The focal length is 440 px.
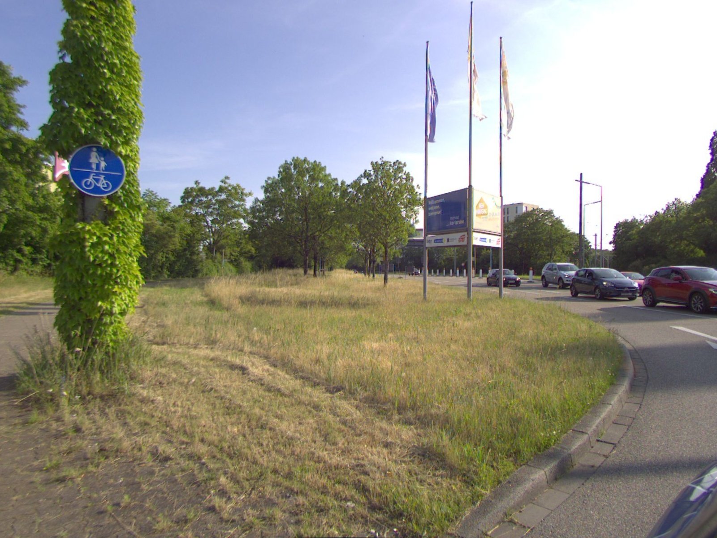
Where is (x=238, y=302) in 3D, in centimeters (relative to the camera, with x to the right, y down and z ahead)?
(-372, 101, 1362)

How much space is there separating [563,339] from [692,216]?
65727 millimetres

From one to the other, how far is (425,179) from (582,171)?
108 feet

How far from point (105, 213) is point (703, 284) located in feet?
119

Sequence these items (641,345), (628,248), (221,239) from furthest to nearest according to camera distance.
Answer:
(628,248), (221,239), (641,345)

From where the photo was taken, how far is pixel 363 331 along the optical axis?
8.71m

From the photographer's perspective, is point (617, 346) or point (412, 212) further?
point (412, 212)

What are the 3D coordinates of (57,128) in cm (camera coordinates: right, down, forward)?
(-341, -152, 492)

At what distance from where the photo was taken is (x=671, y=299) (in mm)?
16311

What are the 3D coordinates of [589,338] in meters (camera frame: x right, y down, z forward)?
(3.90, 1.13, 7.65)

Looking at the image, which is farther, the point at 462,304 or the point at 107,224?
the point at 107,224

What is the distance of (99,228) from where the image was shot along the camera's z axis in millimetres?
31726

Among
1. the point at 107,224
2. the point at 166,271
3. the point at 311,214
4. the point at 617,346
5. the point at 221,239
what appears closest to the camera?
the point at 617,346

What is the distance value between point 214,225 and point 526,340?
159 ft

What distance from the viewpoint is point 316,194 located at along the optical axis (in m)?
38.8

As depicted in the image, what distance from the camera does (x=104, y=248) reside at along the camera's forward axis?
29.2 m

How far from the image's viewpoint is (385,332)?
8464mm

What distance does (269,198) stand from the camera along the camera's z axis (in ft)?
119

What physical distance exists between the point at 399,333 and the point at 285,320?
2.88m

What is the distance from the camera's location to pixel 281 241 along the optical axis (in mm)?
43148

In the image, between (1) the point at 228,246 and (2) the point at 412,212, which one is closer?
(2) the point at 412,212

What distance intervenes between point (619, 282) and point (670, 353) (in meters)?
14.2

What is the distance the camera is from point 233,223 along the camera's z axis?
196 ft
